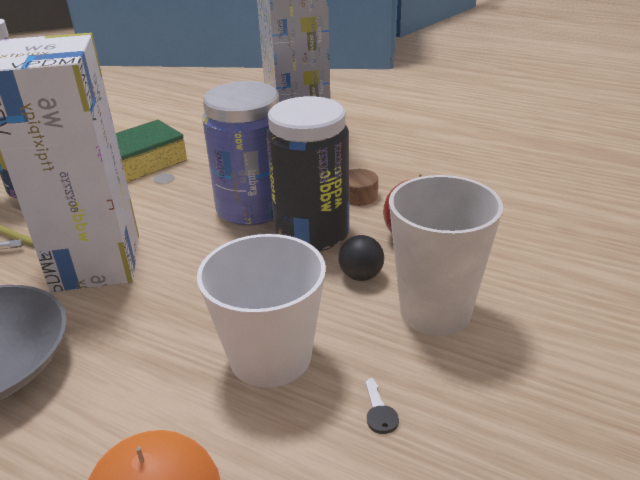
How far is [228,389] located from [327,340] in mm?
86

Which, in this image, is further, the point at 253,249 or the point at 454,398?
the point at 253,249

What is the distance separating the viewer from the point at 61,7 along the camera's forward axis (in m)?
1.202

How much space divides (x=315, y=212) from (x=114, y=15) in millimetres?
630

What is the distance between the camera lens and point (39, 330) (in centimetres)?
50.6

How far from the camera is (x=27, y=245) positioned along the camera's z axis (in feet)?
2.040

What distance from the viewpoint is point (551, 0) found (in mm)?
1294

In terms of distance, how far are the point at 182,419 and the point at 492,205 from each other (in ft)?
0.882

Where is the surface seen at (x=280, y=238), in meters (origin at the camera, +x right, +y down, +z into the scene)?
(-0.029, -0.001, 0.472)

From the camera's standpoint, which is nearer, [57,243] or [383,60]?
[57,243]

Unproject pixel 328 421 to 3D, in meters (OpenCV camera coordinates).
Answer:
(0.006, 0.123, 0.433)

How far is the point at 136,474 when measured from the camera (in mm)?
324

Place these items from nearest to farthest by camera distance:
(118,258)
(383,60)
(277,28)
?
(118,258) < (277,28) < (383,60)

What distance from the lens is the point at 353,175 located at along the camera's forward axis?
66.9 cm

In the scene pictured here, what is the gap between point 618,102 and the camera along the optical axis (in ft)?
2.822

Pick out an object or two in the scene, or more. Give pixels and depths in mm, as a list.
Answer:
- ball (361,258): 533 mm
- cylinder (362,187): 649 mm

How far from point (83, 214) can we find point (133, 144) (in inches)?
8.62

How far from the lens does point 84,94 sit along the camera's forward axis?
468mm
